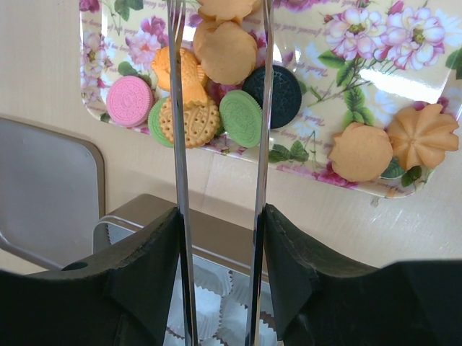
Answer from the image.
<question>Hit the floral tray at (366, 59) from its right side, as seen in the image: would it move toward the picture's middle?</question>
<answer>yes</answer>
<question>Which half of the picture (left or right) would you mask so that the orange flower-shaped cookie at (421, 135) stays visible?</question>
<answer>left</answer>
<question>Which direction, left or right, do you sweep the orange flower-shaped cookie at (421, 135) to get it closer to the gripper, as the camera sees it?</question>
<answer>left</answer>
